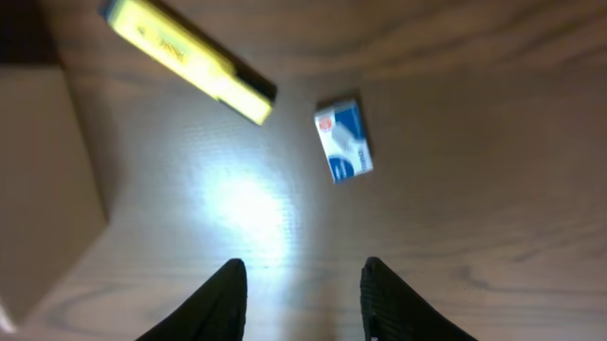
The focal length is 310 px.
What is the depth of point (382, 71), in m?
0.21
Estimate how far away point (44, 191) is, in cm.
19.5
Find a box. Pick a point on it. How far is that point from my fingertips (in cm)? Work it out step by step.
Where the fingertips would meet: pixel (300, 282), depth ~ 9.5 cm
Box: pixel (338, 119), depth ~ 21.2 cm
Ahead = object depth - fingertip depth = 21.2 - 9.5 = 11.7 cm
Right of the fingertips ~ 2.6 cm
Down from the fingertips ~ -6.9 cm
Straight-line distance = sqrt(ahead**2 + right**2 + down**2) = sqrt(11.7**2 + 2.6**2 + (-6.9)**2) = 13.8 cm
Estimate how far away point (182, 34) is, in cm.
19.0
